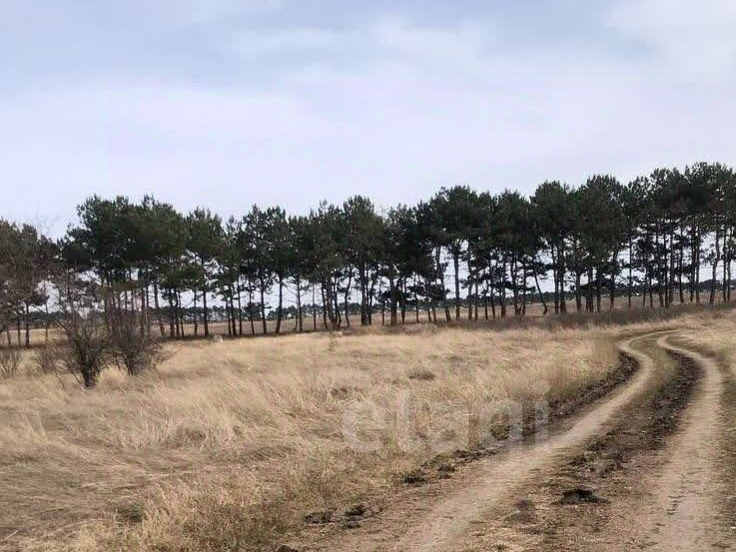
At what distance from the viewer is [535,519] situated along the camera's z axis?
5.31m

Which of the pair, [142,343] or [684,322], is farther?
[684,322]

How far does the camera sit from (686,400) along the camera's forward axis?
11.3 m

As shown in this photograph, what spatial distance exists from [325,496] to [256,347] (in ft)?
88.7

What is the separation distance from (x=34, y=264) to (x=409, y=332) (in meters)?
26.9

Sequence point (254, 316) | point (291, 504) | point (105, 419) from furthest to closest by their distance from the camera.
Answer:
point (254, 316), point (105, 419), point (291, 504)

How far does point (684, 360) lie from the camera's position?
1839cm

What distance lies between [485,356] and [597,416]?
10719 millimetres

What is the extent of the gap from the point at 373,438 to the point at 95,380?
11.7m

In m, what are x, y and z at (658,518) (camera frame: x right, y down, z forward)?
(2.50, 2.09, 5.06)

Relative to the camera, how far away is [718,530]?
467 cm

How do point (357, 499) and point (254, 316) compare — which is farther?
point (254, 316)

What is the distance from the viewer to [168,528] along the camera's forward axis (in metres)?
5.49

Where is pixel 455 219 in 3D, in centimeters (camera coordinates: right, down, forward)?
(787, -499, 5497)

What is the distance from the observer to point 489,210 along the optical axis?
55.5 meters

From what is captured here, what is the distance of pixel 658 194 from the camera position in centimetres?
5241

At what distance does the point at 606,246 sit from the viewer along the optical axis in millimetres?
49263

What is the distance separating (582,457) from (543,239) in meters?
50.3

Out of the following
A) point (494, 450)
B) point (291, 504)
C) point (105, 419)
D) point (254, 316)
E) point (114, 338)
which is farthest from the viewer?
point (254, 316)

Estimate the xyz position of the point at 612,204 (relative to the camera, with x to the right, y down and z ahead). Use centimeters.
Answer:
(2080, -612, 5139)

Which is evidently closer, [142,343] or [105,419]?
[105,419]

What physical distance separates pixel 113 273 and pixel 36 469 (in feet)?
161

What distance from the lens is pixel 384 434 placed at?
9.35 metres
